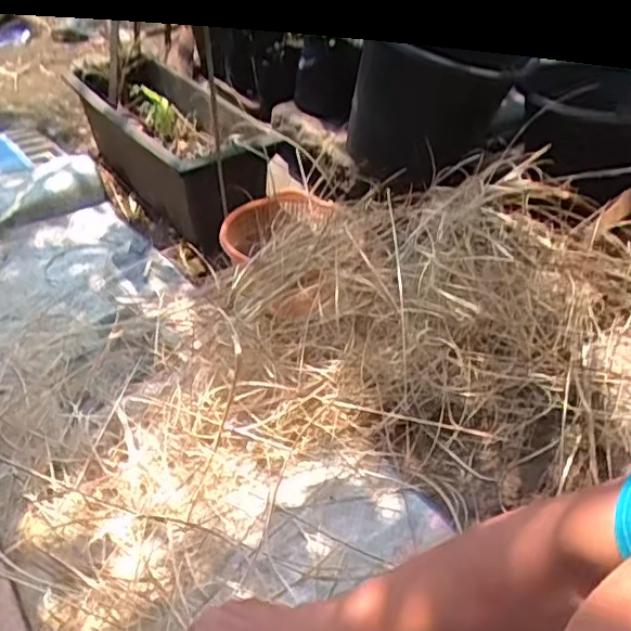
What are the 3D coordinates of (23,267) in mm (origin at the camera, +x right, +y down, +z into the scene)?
(-599, -99, 1358)

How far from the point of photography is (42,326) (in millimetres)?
1204

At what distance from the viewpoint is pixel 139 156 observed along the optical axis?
51.94 inches

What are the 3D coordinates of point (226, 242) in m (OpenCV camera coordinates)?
(-0.155, -0.127, 1.151)

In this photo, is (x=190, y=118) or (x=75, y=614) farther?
(x=190, y=118)

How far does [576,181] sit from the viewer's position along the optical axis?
3.227 feet

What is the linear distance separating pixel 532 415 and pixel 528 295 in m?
0.160

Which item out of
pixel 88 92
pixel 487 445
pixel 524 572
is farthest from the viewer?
pixel 88 92

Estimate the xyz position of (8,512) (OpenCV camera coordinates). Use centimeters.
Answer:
(-42.0, 26.9, 90.6)

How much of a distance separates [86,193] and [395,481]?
102.4 centimetres

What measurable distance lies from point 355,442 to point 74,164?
1002 mm

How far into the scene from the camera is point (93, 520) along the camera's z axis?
870 mm

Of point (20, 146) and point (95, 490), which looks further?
point (20, 146)

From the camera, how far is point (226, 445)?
90.3 centimetres

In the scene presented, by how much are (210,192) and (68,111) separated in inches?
37.34

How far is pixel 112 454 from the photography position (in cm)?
97.0

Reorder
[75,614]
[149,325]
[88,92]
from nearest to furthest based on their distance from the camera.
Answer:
[75,614] → [149,325] → [88,92]

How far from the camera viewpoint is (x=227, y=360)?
3.170 ft

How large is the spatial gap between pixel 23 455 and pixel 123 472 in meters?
0.163

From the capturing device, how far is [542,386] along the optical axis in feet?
2.857

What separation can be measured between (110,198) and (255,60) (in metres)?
0.479

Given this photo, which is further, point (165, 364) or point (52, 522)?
point (165, 364)

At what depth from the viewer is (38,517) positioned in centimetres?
88.5
